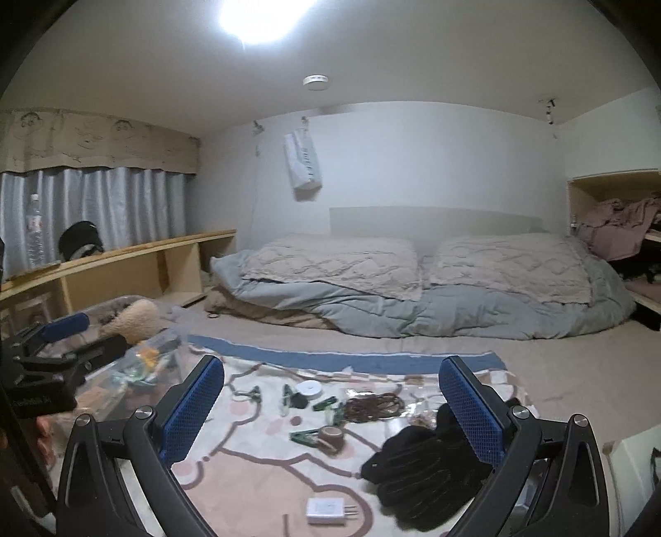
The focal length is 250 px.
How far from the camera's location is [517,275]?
28.66 inches

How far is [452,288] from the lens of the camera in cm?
77.7

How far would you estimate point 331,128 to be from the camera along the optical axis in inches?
44.70

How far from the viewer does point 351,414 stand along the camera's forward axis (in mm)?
422

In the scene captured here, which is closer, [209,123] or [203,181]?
[209,123]

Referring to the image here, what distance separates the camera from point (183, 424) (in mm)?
68

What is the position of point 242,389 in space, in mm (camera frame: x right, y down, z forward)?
(-201, 233, 509)

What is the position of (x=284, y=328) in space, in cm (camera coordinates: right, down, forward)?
(-16.9, 15.3, 87.5)

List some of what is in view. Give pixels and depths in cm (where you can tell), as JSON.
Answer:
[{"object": "white bag", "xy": [304, 165], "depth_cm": 111.3}, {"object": "white charger plug", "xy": [326, 509]}, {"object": "brown tape roll", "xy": [333, 435], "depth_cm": 34.8}]

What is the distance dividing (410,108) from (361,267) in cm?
90.0

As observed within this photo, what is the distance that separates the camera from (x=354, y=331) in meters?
0.804

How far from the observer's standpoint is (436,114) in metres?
1.004

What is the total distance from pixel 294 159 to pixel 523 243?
1.095 meters

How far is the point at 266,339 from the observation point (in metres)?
0.786

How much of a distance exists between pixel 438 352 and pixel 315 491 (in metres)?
0.502

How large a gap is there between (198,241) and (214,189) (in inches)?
18.42

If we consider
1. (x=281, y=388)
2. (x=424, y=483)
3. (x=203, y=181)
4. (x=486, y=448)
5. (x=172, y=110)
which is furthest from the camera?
(x=203, y=181)

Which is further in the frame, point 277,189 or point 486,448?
point 277,189
